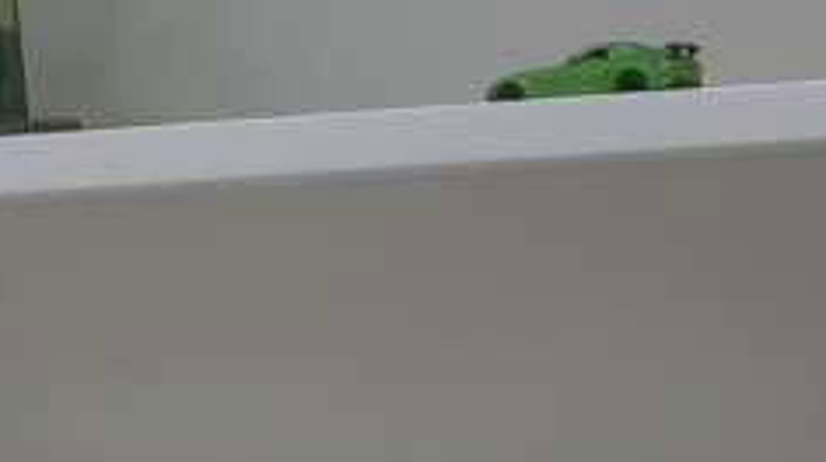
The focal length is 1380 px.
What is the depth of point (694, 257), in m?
0.67
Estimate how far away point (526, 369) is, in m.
0.68
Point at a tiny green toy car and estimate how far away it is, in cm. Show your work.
Position in the image: (603, 64)
Edges: (511, 75), (700, 63)
Span in pixels = √((700 - 511)² + (75 - 63)²) = 189 px
Actual span ≈ 7.2 cm
Depth = focal length × actual span / span in pixels = 1380 × 7.2 / 189 = 52.6 cm
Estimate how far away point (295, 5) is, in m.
0.66
